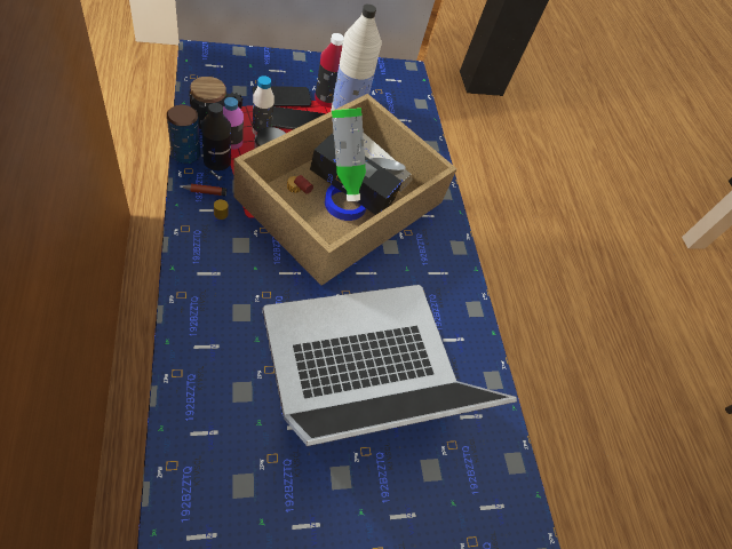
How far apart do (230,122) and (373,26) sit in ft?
1.272

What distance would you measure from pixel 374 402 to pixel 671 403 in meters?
1.623

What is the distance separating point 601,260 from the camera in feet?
8.166

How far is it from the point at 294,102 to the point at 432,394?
0.867m

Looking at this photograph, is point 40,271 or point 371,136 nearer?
point 40,271

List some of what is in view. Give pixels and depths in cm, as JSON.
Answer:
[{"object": "phone", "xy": [292, 118], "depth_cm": 145.3}, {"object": "bottle", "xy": [349, 150], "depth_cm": 118.2}, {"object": "can", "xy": [183, 134], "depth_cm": 123.8}]

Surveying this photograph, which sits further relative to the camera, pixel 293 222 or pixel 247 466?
pixel 293 222

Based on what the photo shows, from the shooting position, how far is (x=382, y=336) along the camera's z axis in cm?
114.8

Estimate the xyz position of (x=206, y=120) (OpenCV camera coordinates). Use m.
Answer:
(-0.344, -0.332, 1.224)

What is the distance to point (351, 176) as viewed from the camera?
1200 millimetres

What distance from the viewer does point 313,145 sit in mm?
1354

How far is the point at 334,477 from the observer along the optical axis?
0.990 m

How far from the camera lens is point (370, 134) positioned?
4.731 feet

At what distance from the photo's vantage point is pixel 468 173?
8.636 feet

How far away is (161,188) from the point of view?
2.246 meters

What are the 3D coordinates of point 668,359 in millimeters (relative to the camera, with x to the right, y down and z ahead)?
(1205, 340, 2259)

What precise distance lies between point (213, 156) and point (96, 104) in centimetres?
58.0

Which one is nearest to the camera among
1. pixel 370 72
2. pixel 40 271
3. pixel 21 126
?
pixel 21 126
